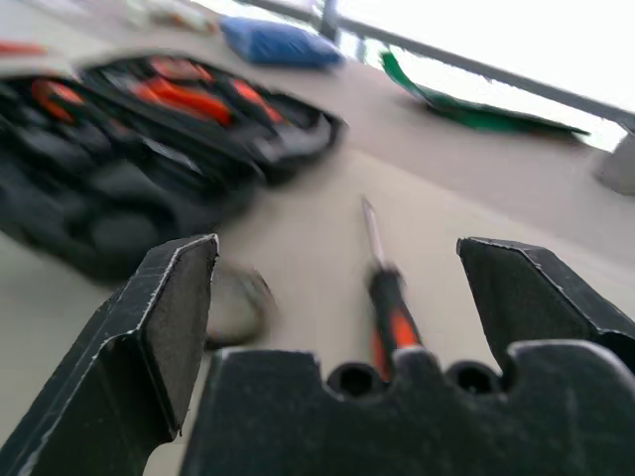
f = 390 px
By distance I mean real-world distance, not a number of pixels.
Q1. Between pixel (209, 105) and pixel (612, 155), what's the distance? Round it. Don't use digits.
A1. forty-seven centimetres

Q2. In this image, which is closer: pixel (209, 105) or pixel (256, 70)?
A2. pixel (209, 105)

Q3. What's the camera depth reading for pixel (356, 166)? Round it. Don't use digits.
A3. thirty-nine centimetres

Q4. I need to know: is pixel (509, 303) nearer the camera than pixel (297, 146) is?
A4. yep

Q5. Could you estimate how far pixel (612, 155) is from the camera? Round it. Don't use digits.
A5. forty-seven centimetres

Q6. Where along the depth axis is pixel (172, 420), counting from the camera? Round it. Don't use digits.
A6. seven centimetres

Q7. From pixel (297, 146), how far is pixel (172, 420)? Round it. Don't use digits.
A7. thirty centimetres

